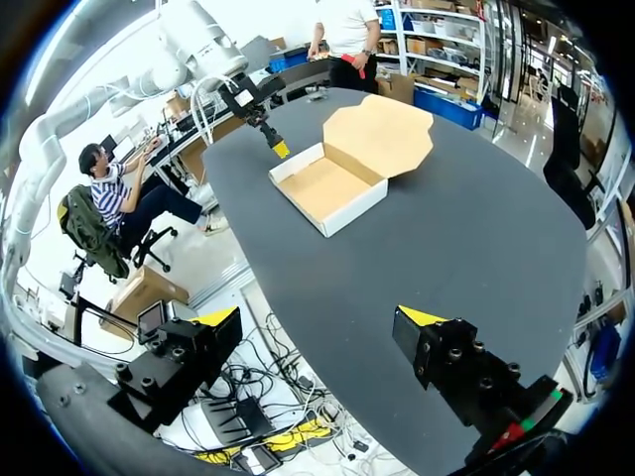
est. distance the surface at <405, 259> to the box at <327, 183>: 21.6 cm
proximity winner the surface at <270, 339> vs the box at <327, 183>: The box at <327, 183>
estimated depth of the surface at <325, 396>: 75.2 cm
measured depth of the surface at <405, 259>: 29.0 cm
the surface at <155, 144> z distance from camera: 108.2 cm
